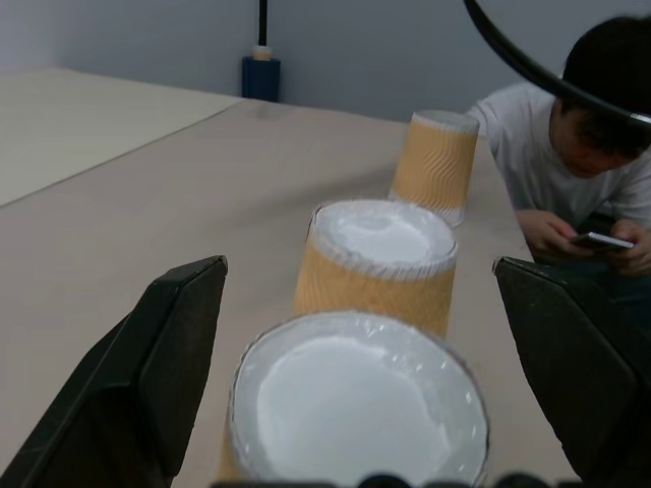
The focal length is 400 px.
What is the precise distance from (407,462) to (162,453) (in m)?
0.040

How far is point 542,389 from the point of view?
81mm

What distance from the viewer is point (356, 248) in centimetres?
12.7

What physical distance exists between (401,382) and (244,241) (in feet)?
0.711

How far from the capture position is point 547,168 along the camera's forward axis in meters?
0.860

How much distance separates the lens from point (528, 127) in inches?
33.38

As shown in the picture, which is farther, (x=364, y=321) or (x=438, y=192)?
(x=438, y=192)

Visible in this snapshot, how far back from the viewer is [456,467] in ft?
0.210

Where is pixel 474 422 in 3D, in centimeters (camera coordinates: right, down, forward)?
(2.6, 3.1, 6.9)

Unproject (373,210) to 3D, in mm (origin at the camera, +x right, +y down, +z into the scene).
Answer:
(17, -12, 147)

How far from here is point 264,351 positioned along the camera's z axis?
3.18 inches

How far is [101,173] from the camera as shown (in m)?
0.359

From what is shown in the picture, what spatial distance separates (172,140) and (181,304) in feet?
1.399

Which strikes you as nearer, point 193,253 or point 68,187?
point 193,253

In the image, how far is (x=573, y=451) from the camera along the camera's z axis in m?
0.071

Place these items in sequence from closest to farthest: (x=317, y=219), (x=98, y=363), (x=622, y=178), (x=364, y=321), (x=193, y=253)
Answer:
(x=98, y=363) < (x=364, y=321) < (x=317, y=219) < (x=193, y=253) < (x=622, y=178)

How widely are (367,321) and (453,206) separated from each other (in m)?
0.262

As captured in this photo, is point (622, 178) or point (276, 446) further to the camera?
point (622, 178)

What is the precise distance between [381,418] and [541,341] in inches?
1.44

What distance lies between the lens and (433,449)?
6.7cm

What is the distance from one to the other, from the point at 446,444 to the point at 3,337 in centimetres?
20.6

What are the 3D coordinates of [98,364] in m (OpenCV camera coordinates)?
(-0.035, 0.019, 0.061)

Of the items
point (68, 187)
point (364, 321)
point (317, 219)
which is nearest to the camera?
point (364, 321)
